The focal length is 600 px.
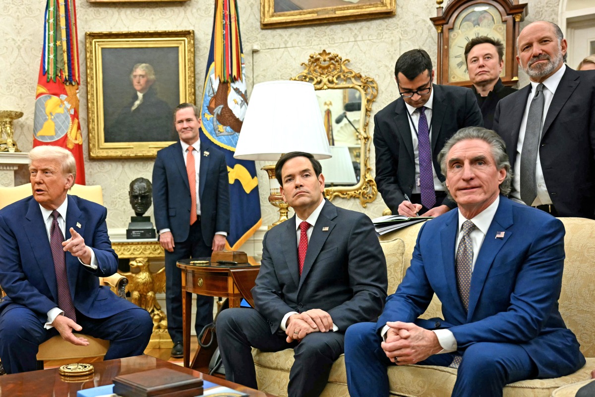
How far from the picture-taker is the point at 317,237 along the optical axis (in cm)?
293

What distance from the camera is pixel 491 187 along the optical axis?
2352 millimetres

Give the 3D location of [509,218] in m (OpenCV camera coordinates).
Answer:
(0.81, 0.08, 2.31)

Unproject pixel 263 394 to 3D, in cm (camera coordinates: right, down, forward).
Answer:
(-12, 69, 211)

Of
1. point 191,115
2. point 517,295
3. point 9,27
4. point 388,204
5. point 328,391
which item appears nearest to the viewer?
point 517,295

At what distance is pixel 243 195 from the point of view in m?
5.52

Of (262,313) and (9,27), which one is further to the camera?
(9,27)

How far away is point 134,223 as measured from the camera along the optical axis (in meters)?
5.41

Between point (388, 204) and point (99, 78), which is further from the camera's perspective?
point (99, 78)

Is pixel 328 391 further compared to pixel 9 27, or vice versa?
pixel 9 27

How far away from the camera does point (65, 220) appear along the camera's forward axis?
333 centimetres

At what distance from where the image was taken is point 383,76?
18.1 ft

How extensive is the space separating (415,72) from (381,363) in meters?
1.64

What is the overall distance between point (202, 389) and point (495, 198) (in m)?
1.33

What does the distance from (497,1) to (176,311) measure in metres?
3.54

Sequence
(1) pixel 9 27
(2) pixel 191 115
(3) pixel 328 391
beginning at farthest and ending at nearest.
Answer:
1. (1) pixel 9 27
2. (2) pixel 191 115
3. (3) pixel 328 391

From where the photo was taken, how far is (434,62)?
17.3 ft

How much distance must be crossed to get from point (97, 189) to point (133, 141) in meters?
1.76

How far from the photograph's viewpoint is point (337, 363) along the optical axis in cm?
262

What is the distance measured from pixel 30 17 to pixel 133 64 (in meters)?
1.09

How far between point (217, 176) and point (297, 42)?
1713 mm

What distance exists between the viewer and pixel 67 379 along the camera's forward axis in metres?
2.35

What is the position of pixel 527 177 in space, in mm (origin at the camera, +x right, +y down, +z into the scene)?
(1184, -106, 3094)
